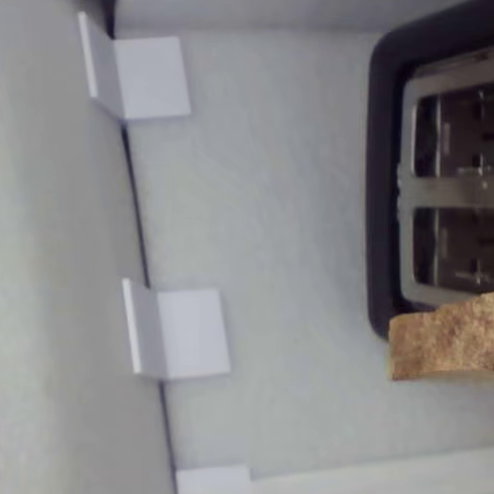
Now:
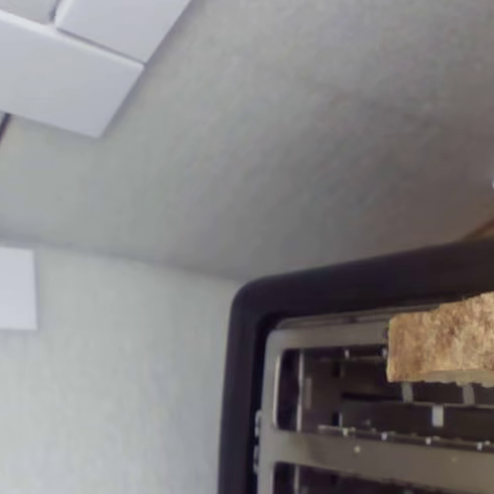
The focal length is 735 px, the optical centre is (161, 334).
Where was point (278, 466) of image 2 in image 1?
[417, 211]
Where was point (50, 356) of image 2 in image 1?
[205, 137]
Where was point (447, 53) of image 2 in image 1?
out of view
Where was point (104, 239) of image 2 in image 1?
[245, 12]
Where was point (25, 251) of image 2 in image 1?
[172, 39]
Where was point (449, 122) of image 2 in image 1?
out of view
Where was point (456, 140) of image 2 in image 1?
out of view
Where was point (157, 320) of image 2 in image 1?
[305, 87]
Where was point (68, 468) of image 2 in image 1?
[230, 235]
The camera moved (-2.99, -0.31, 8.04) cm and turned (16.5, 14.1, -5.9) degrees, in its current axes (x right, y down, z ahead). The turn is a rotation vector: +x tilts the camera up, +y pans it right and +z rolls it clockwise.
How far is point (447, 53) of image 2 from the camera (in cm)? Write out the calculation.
Match in image 1: out of view, so can't triangulate
Estimated depth ≈ 49.4 cm
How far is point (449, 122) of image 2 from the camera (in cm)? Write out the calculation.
Match in image 1: out of view, so can't triangulate
Estimated depth ≈ 55.9 cm
